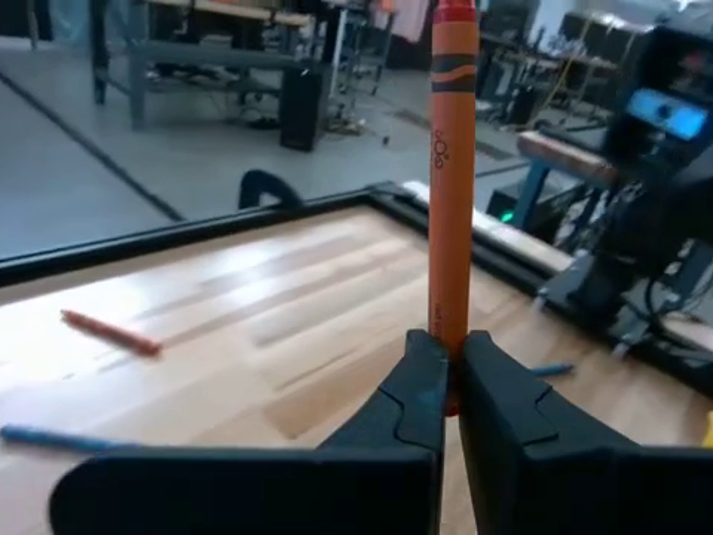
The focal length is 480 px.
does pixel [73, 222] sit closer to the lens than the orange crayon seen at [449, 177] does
No

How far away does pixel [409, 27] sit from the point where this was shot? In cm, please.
555.9 centimetres

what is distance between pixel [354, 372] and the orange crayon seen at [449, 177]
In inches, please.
13.8 inches

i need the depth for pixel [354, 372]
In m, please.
0.423 metres

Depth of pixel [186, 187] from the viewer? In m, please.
2.771 metres

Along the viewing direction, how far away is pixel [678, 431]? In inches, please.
16.8 inches

